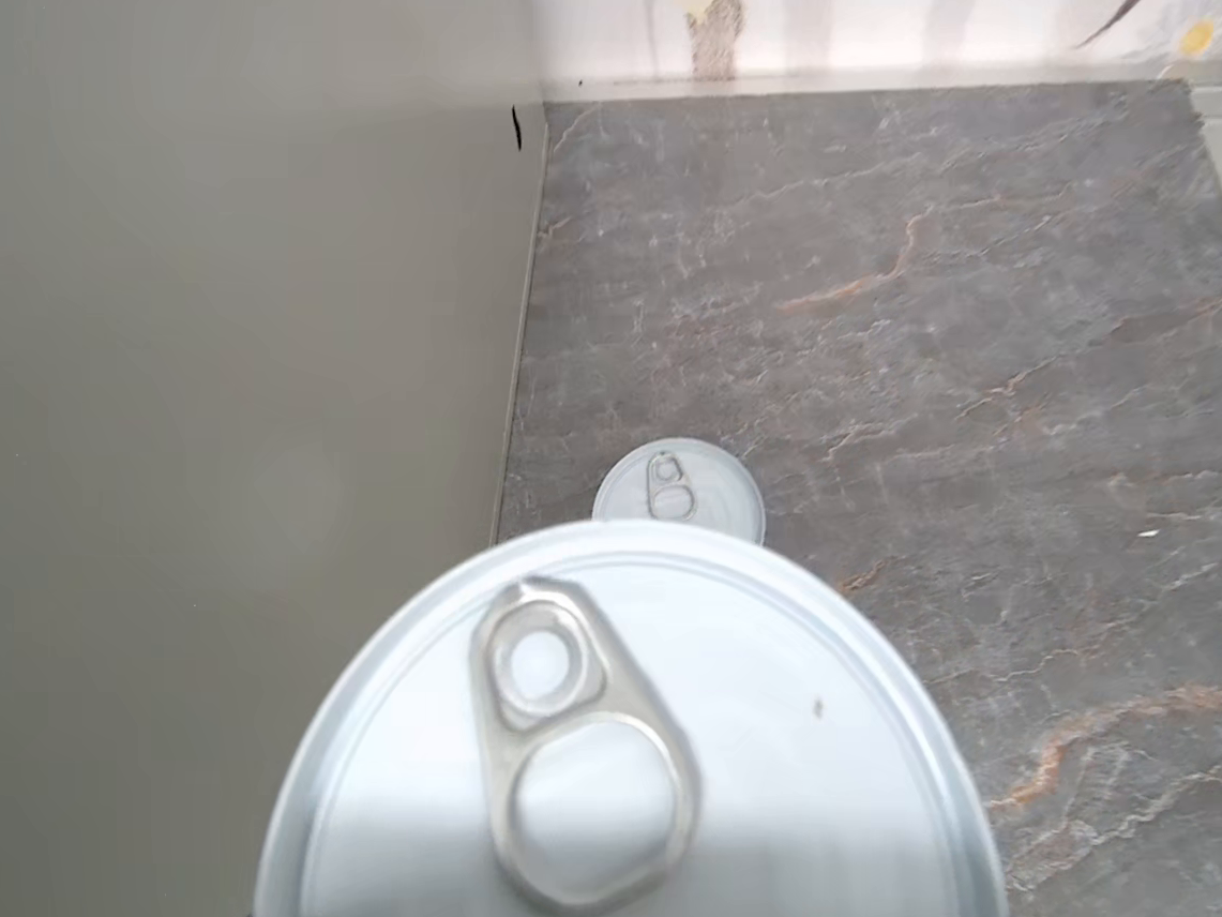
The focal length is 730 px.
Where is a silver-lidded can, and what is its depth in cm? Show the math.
Position in the image: (629, 893)
Opposite edges: (268, 837), (991, 837)
Size in the image = 991 - 268 = 723 px
Physical size ≈ 7.3 cm
Distance from the camera = focal length * physical size / size in the image = 730 * 7.3 / 723 = 7.4 cm
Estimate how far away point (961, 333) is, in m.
0.416
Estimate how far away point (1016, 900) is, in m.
0.300
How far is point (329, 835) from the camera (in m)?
0.074
